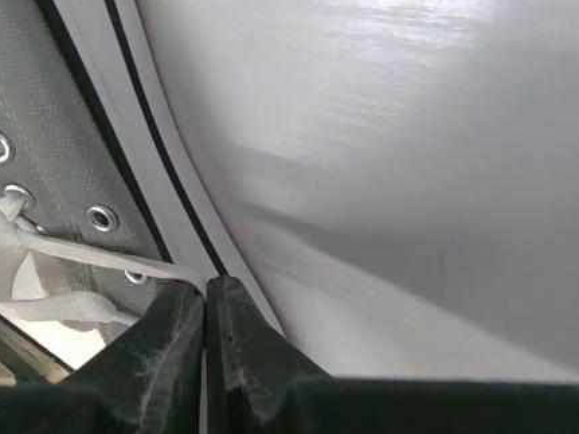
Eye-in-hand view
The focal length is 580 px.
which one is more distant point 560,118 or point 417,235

Point 417,235.

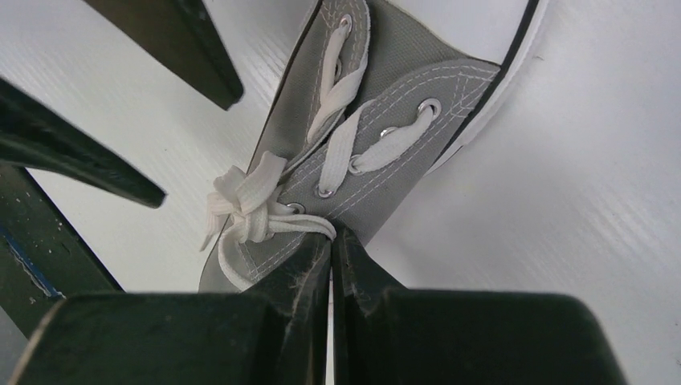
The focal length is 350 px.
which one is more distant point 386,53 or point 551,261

Point 551,261.

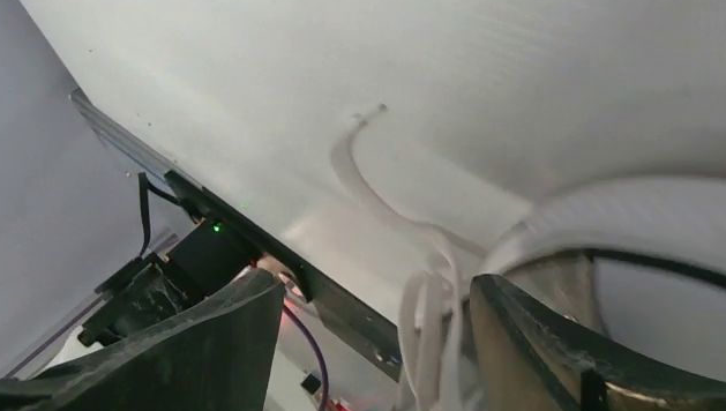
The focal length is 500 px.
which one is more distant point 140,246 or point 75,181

Point 140,246.

